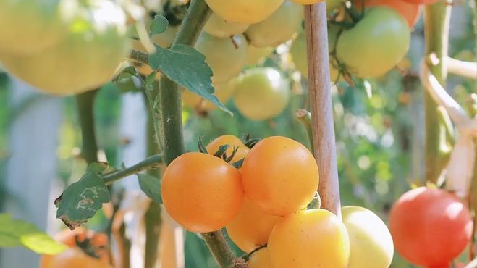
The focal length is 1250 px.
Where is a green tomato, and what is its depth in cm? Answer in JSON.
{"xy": [374, 43], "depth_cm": 78.3}
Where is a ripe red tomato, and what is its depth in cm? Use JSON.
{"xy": [430, 227], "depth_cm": 80.7}
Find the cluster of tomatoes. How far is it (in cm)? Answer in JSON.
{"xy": [274, 217], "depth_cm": 68.6}
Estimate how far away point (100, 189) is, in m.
0.69
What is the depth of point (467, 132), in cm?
82.8
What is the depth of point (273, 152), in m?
0.64
